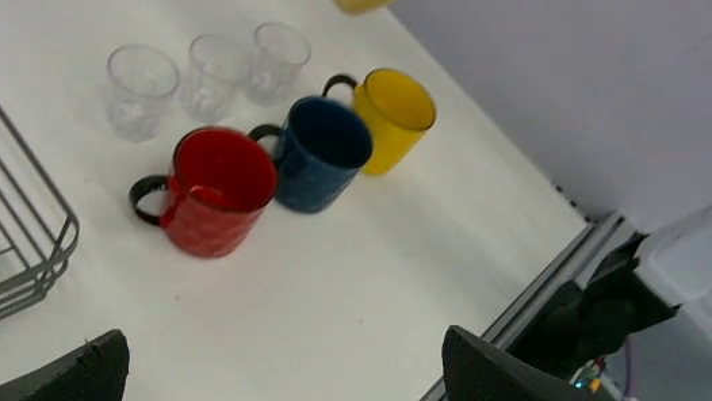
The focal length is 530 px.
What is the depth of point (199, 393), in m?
0.426
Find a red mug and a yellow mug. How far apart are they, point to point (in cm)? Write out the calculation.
Red mug: at (219, 183), depth ≈ 49.8 cm
Yellow mug: at (391, 121), depth ≈ 54.0 cm
Offset across the image ≈ 18.4 cm
Depth offset = 54.0 − 49.8 = 4.2 cm
Total distance = √(offset across the image² + depth offset²) = √(18.4² + 4.2²) = 18.9 cm
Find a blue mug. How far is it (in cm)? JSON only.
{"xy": [316, 179], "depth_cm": 49.5}
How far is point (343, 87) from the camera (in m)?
0.674
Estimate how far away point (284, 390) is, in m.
0.455
